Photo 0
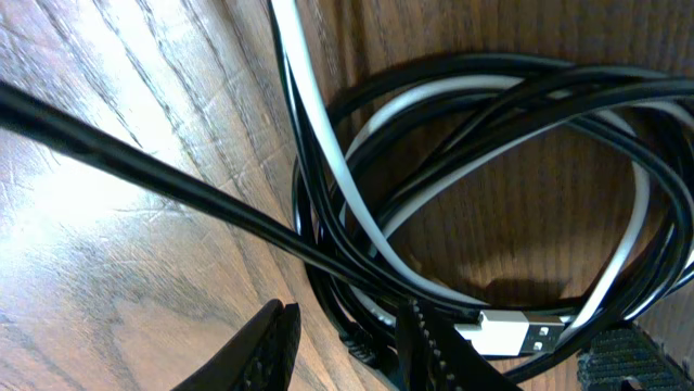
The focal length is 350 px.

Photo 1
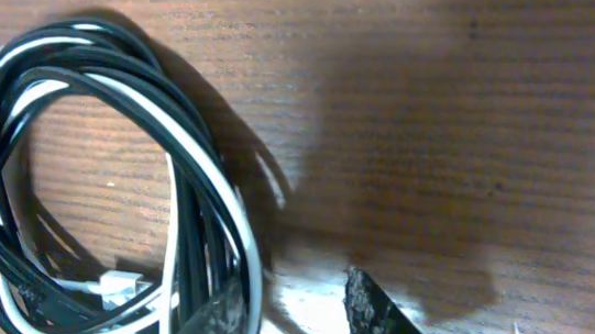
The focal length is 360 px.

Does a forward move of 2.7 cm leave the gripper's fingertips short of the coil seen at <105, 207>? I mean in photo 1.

Yes

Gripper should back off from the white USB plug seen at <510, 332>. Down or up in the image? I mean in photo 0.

Up

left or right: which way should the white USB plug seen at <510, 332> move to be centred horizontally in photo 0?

Left

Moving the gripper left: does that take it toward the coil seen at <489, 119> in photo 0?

No

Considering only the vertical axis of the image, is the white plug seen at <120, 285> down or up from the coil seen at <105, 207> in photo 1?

Down

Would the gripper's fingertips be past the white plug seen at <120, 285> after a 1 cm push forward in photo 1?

No

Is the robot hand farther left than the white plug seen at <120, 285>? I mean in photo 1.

No

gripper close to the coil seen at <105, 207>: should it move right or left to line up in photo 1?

Left

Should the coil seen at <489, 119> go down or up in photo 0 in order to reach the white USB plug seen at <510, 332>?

Down

